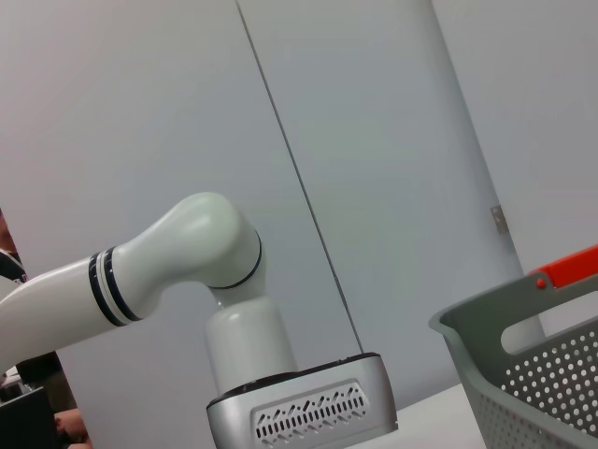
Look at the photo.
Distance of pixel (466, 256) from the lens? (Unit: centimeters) ~85.0 cm
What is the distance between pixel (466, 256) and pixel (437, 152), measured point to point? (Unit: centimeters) ~16.1 cm
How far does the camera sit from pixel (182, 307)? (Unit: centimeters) ~79.7 cm
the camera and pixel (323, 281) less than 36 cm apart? nope
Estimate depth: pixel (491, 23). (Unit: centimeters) ~73.1 cm
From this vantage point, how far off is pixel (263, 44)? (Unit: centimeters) ~78.3 cm
